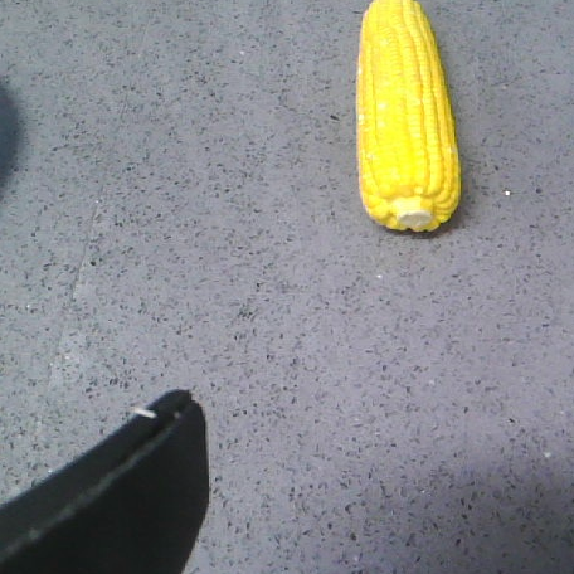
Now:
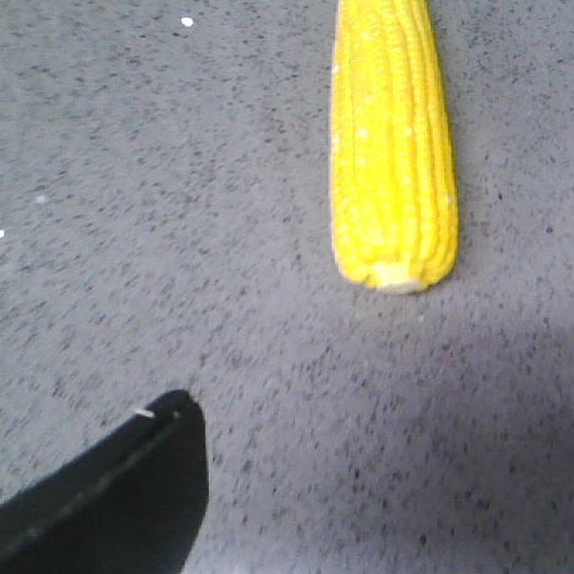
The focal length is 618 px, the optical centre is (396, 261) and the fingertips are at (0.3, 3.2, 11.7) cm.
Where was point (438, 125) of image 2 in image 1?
[442, 102]
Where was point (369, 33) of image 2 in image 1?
[385, 40]
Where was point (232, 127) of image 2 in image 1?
[278, 124]
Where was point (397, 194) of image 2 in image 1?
[409, 144]
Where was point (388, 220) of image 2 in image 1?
[403, 162]
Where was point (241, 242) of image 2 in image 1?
[287, 203]
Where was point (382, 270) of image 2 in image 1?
[399, 203]
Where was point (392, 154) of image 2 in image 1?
[405, 117]
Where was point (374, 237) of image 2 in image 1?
[392, 174]
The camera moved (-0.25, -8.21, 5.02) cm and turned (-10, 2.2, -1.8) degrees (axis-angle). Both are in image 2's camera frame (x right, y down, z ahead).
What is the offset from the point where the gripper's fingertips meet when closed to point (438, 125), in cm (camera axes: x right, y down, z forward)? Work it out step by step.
In image 1: (442, 102)
Lens distortion: small
With the camera's turn undone = (442, 102) rotated by (10, -2.2, 1.8) degrees = (427, -18)
Disparity in y = -18 - 125 = -143 px
Pixels from centre = -18 - 261 = -279 px
Depth = (focal length · move down - pixels from centre · move ahead) / disparity = (618 · (-8.21) - (-279) · 5.02) / (-143) = (-5073.78 - (-1400.58)) / (-143) = -3673.2 / (-143) = 25.7 cm
Right of the camera = (x - centre x) · depth / focal length = (438 - 396) · 25.7 / 618 = 1.7 cm
Down from the camera = (y - centre y) · depth / focal length = (125 - 261) · 25.7 / 618 = -5.7 cm
Offset = (right, down, depth) - fingertips = (1.7, -5.7, 25.7) - (0.3, 3.2, 11.7) = (1.4, -8.9, 14.0) cm
Between the fingers? no
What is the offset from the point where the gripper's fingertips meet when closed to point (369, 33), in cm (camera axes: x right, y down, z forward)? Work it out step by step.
In image 1: (385, 40)
Lens distortion: small
With the camera's turn undone = (385, 40) rotated by (10, -2.2, 1.8) degrees = (369, -92)
Disparity in y = -92 - 33 = -125 px
Pixels from centre = -92 - 261 = -353 px
Depth = (focal length · move down - pixels from centre · move ahead) / disparity = (618 · (-8.21) - (-353) · 5.02) / (-125) = (-5073.78 - (-1772.06)) / (-125) = -3301.72 / (-125) = 26.4 cm
Right of the camera = (x - centre x) · depth / focal length = (369 - 396) · 26.4 / 618 = -1.2 cm
Down from the camera = (y - centre y) · depth / focal length = (33 - 261) · 26.4 / 618 = -9.7 cm
Offset = (right, down, depth) - fingertips = (-1.2, -9.7, 26.4) - (0.3, 3.2, 11.7) = (-1.5, -12.9, 14.7) cm
Between the fingers? no
